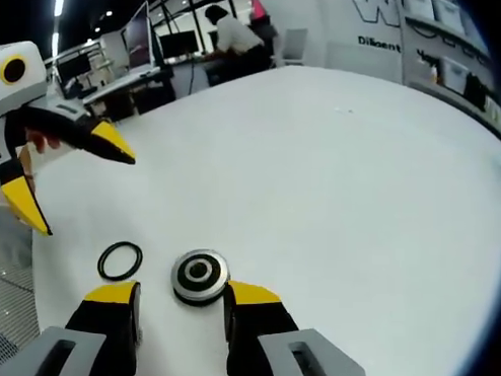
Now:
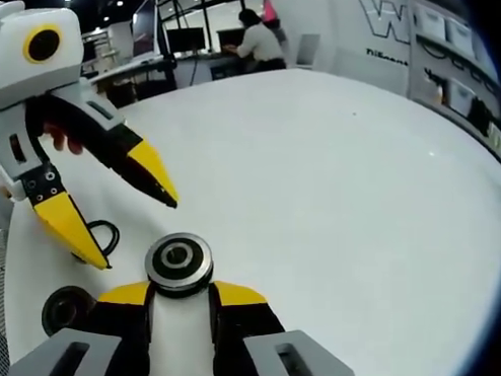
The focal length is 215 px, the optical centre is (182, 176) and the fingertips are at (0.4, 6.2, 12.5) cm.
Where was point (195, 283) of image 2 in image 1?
[215, 292]
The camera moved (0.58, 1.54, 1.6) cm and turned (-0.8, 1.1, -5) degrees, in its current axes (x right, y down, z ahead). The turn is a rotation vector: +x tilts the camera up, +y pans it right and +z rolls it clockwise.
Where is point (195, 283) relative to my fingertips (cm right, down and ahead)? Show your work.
In image 1: (215, 292)
Lens distortion: too large to triangulate
Depth by eye ≈ 11.2 cm
Right of the camera ≈ 0.7 cm
Down from the camera ≈ 6.1 cm
Offset = (right, down, depth) − fingertips = (0.7, 6.1, 11.2) − (0.4, 6.2, 12.5) = (0.3, -0.1, -1.3) cm
Between the fingers? yes
